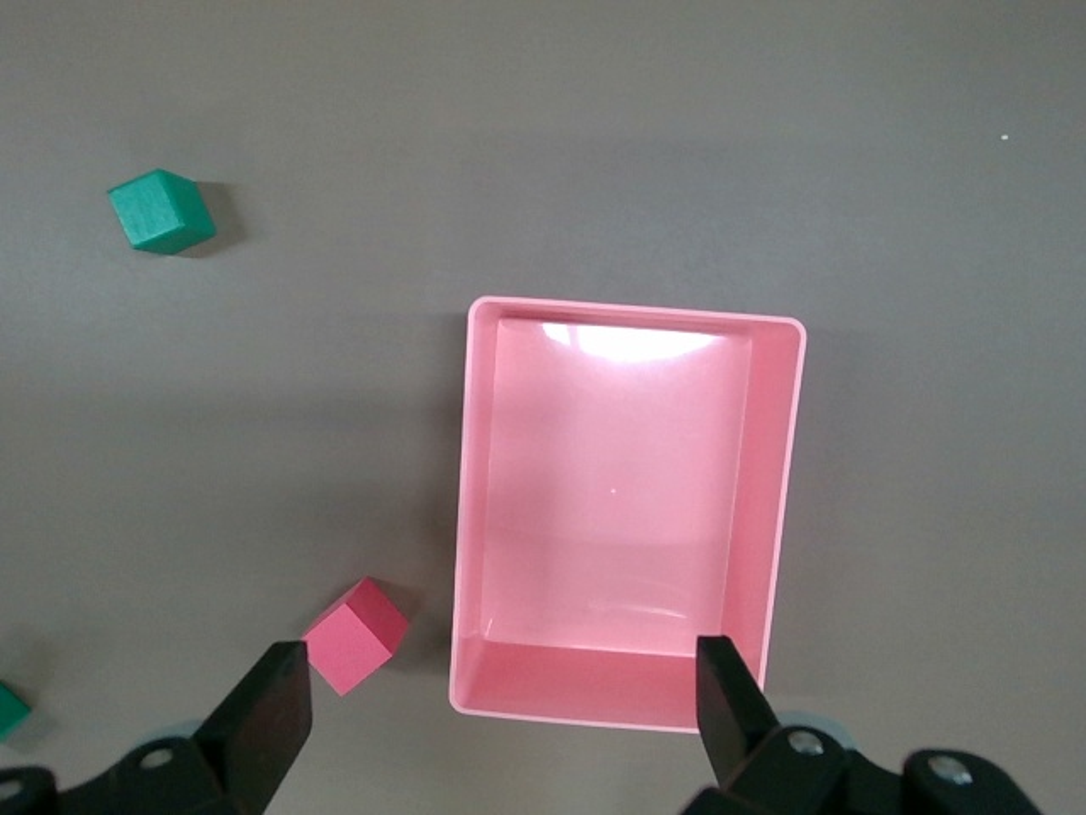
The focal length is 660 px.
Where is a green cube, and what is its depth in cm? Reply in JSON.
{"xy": [160, 207], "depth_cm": 51.5}
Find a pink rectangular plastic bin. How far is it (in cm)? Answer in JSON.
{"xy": [628, 428], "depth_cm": 57.1}
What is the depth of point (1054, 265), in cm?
54.0
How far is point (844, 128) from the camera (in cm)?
53.3
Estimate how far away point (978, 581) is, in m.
0.578
